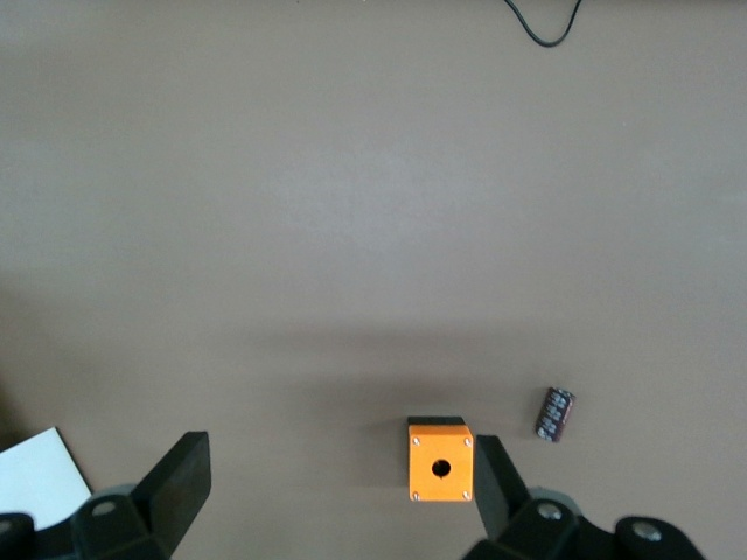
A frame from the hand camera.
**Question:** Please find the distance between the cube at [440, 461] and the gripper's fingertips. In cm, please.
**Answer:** 41.6 cm

